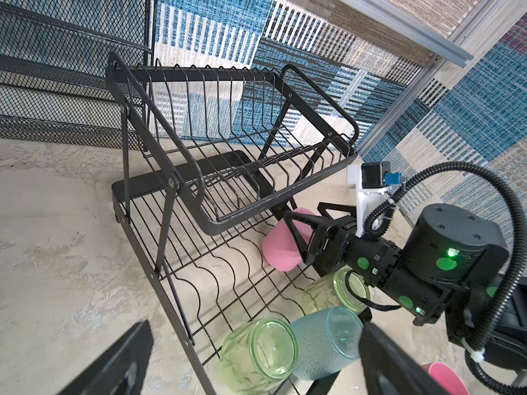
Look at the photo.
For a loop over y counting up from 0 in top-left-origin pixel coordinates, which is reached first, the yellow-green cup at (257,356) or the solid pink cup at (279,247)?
the solid pink cup
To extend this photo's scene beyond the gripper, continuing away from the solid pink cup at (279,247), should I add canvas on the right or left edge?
left
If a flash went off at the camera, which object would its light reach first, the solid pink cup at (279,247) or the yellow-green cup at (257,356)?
the yellow-green cup
